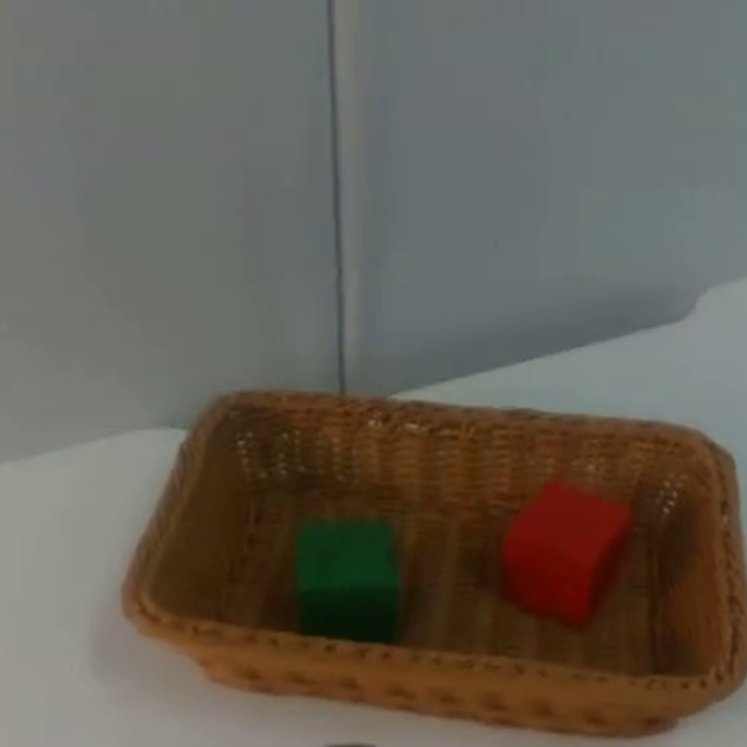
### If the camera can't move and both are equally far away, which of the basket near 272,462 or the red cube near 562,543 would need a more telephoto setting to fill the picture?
the red cube

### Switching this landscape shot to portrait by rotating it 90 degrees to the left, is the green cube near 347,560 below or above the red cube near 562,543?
below

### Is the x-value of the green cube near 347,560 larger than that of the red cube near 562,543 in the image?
no

